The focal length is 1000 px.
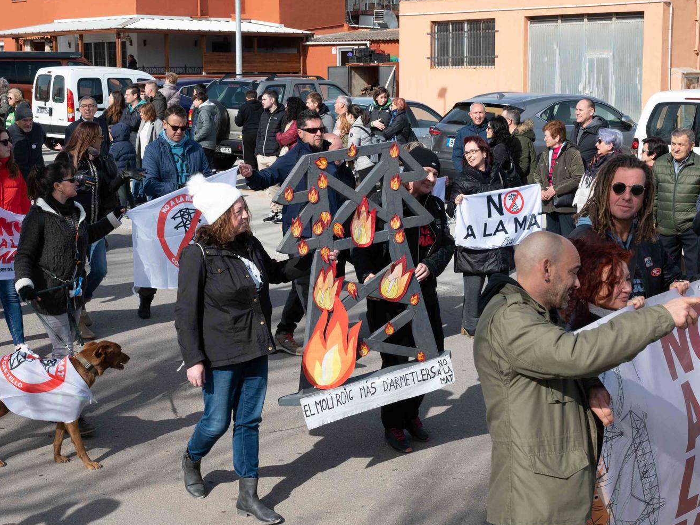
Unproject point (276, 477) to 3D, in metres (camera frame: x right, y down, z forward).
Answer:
(-0.43, 1.27, 5.87)

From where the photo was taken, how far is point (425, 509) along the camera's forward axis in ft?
17.9

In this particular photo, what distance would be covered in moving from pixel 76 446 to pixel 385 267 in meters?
2.14

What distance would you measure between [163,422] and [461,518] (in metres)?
2.38

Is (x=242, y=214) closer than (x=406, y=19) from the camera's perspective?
Yes

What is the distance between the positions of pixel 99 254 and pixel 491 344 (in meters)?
6.31

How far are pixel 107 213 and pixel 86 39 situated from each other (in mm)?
38685

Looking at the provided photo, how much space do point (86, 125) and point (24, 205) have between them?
0.84 metres

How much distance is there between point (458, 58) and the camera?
3280 cm

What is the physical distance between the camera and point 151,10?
44.6 metres

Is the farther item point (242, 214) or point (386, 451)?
point (386, 451)

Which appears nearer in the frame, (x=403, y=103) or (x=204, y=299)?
(x=204, y=299)

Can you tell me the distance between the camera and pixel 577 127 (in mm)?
12408

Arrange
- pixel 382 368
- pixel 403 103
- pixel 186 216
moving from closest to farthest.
pixel 382 368 < pixel 186 216 < pixel 403 103

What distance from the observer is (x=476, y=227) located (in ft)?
28.3

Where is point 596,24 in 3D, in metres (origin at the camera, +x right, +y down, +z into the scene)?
(7.24, -7.02, 29.69)

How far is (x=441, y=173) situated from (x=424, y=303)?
30.2ft

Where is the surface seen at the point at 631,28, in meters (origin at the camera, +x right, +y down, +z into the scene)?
(8.13, -6.76, 29.20)

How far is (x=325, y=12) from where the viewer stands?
49.4 m

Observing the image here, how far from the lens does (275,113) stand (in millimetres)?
15347

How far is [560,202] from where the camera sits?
10377mm

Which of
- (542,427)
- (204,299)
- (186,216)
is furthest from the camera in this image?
(186,216)

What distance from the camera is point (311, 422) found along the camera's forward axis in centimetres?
537
